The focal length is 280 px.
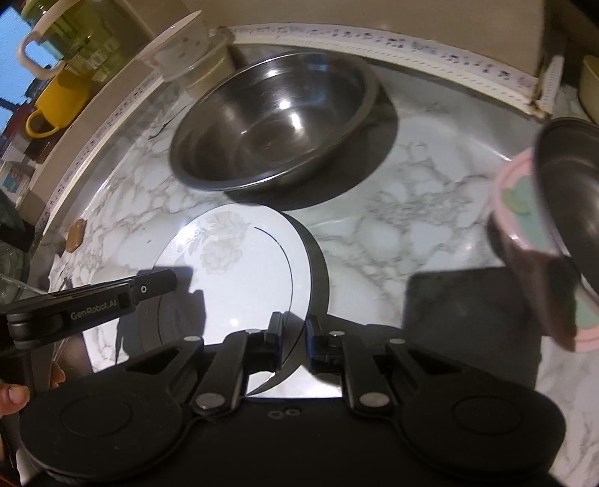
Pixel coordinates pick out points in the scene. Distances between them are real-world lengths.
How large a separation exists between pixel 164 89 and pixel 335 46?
321 millimetres

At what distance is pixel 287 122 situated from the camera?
0.27m

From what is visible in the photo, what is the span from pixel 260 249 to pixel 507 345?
178mm

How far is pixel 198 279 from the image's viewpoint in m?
0.20

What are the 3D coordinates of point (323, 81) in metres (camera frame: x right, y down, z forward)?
(0.029, -0.170, 0.235)

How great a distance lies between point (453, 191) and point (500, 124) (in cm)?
7.1

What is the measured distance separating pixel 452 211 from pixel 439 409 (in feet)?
0.55

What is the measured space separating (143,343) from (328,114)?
26.0 centimetres

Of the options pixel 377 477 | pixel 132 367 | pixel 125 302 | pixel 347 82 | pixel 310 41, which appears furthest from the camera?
pixel 310 41

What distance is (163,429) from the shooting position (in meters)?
0.04

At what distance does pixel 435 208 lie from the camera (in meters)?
0.18

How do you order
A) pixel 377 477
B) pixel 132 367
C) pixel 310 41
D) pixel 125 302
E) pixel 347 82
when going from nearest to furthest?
pixel 377 477
pixel 132 367
pixel 125 302
pixel 347 82
pixel 310 41

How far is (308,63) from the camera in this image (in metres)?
0.23

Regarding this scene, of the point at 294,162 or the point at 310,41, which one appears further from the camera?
the point at 310,41

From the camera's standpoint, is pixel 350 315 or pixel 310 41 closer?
pixel 350 315

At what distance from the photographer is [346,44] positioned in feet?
0.69

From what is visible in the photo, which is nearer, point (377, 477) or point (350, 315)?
point (377, 477)

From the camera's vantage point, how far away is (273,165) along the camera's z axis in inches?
9.95

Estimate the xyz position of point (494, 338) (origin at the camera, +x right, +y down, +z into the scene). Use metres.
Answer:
(0.126, 0.053, 0.135)

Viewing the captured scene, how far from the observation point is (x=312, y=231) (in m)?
0.21

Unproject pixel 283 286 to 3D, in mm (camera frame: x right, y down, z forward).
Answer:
(-6, 20, 170)

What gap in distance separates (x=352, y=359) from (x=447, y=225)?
14.3 cm

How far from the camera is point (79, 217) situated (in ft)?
1.30
